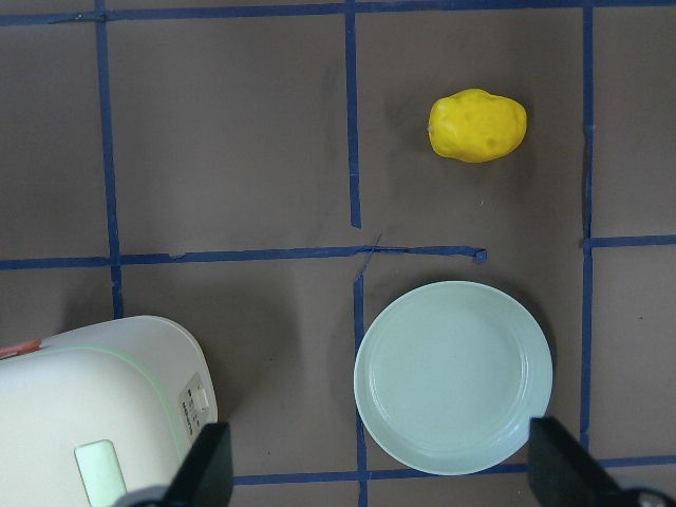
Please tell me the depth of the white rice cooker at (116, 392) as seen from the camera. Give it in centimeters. 32.4 centimeters
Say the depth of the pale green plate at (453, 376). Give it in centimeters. 49.9 centimeters
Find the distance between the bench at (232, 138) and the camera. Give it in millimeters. 484 millimeters
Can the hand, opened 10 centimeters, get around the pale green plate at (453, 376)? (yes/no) no
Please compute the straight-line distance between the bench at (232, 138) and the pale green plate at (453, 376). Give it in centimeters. 32.7 centimeters
